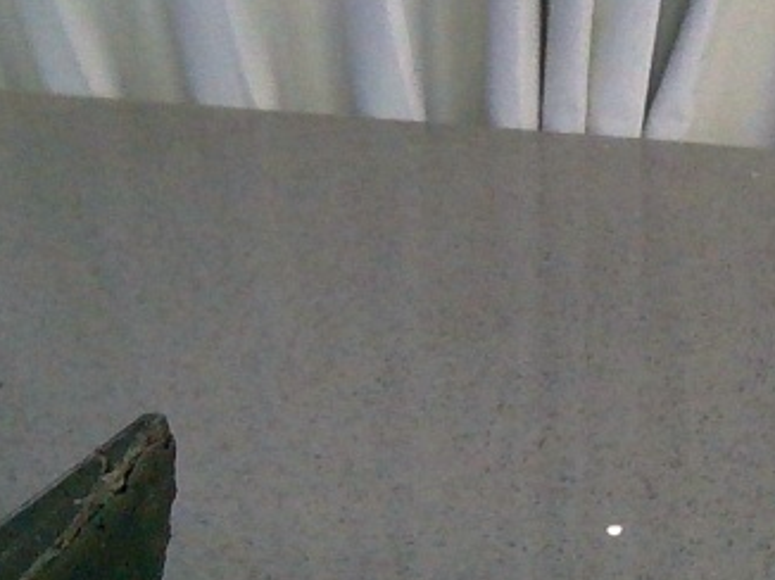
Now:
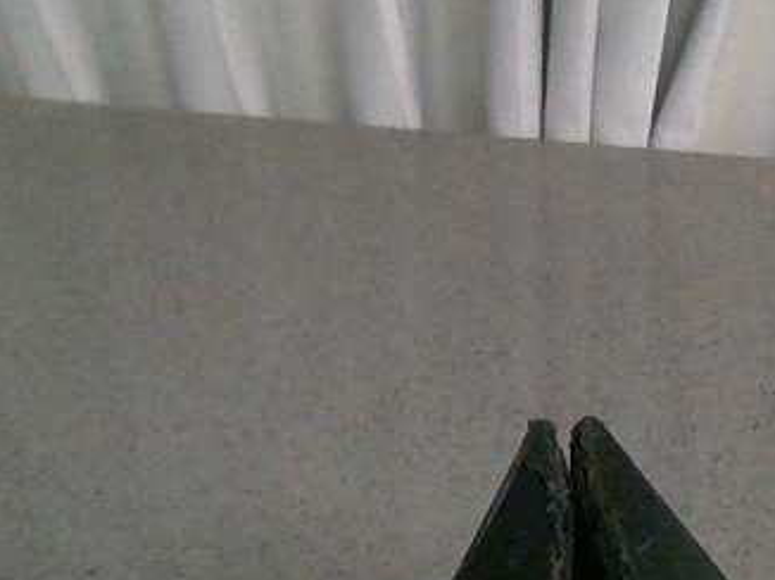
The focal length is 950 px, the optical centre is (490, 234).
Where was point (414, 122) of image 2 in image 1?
[418, 115]
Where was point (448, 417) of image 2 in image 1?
[452, 382]
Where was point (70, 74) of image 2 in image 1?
[86, 71]
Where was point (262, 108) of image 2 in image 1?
[271, 102]
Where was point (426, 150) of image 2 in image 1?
[429, 140]
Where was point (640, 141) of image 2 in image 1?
[634, 132]
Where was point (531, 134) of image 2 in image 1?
[530, 126]
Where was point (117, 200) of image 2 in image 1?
[133, 187]
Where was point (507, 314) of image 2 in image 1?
[507, 290]
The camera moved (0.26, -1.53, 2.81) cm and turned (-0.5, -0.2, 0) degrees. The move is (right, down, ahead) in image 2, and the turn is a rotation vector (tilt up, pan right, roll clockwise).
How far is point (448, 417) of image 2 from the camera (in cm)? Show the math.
In image 1: (452, 382)
Lens distortion: small
With the camera's turn undone = (452, 382) rotated by (0.5, 0.2, 0) degrees = (455, 374)
Disparity in y = 374 − 417 = -43 px
Pixels from centre = 374 − 234 = 140 px
Depth = (focal length × move down − pixels from centre × move ahead) ÷ disparity = (950 × (-1.53) − 140 × 2.81) ÷ (-43) = (-1453.5 − 393.4) ÷ (-43) = -1846.9 ÷ (-43) = 43.0 cm
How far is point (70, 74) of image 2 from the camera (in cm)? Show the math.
In image 1: (86, 71)
Lens distortion: small
With the camera's turn undone = (86, 71) rotated by (0.5, 0.2, 0) degrees = (89, 63)
Disparity in x = 89 − 70 = 19 px
Pixels from centre = 89 − 490 = -401 px
Depth = (focal length × move right − pixels from centre × move ahead) ÷ disparity = (950 × 0.26 − (-401) × 2.81) ÷ 19 = (247 − (-1126.81)) ÷ 19 = 1373.81 ÷ 19 = 72.3 cm
